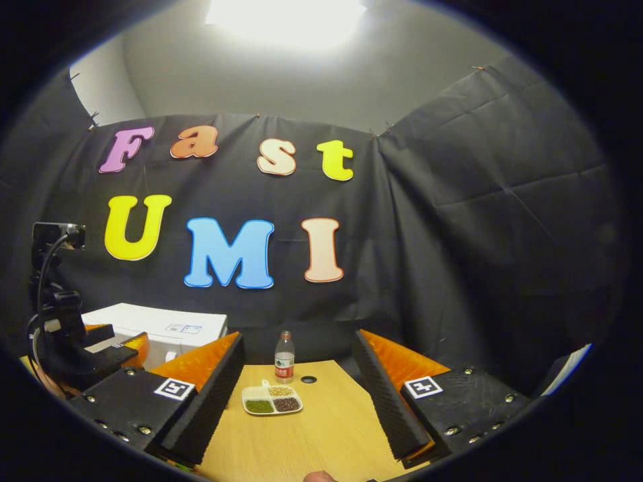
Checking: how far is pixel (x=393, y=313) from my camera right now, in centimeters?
90 centimeters
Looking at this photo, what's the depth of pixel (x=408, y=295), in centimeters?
84 centimeters
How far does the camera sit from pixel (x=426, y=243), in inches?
33 inches
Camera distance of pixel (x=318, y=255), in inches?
36 inches
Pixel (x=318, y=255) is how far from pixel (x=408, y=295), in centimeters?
43 centimeters
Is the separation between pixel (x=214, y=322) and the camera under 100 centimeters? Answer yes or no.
yes
